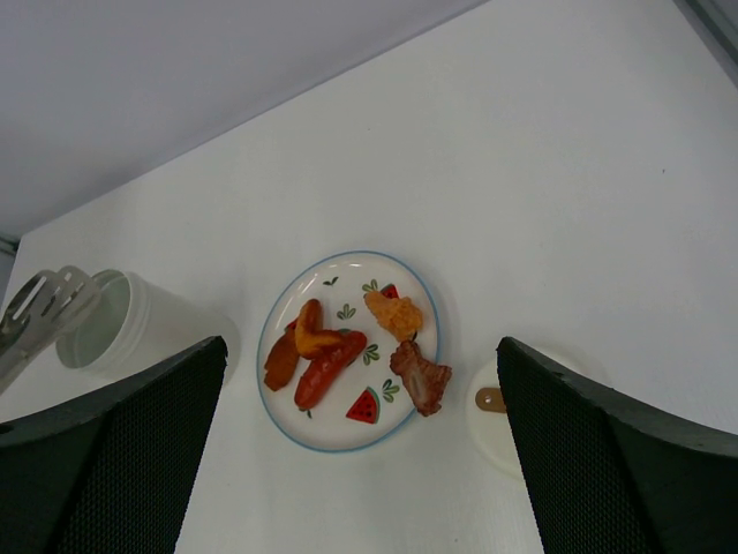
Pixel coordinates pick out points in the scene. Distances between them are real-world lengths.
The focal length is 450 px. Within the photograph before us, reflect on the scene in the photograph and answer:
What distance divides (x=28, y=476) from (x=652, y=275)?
418mm

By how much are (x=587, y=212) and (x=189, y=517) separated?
504mm

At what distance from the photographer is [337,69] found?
2.169 ft

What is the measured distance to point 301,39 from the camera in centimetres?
61.6

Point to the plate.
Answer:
(347, 433)

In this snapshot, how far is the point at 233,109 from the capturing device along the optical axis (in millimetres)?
703

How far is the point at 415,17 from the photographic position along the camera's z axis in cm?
60.9

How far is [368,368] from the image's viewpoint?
1.452 feet

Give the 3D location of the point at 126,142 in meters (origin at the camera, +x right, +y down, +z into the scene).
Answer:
(-0.398, -0.227, 0.734)

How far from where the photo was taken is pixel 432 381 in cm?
38.3

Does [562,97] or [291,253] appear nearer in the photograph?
[562,97]

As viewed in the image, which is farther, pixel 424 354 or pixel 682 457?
pixel 424 354

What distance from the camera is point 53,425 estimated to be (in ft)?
0.251

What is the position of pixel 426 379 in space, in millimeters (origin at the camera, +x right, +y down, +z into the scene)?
(49, 85, 390)

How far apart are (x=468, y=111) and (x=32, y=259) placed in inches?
32.42

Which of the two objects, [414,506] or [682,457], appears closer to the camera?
[682,457]

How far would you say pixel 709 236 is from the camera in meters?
0.362

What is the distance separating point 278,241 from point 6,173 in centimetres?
55.3
